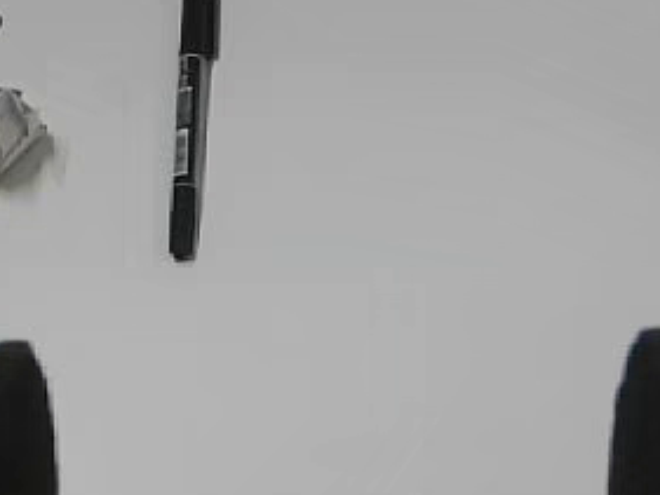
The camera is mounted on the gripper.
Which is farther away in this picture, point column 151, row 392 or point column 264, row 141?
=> Point column 264, row 141
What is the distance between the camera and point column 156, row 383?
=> Around 37.1 cm
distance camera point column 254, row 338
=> Around 38.1 cm
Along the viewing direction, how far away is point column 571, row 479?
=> Around 35.4 cm
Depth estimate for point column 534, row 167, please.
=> Around 42.3 cm
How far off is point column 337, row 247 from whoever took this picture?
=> Around 40.1 cm
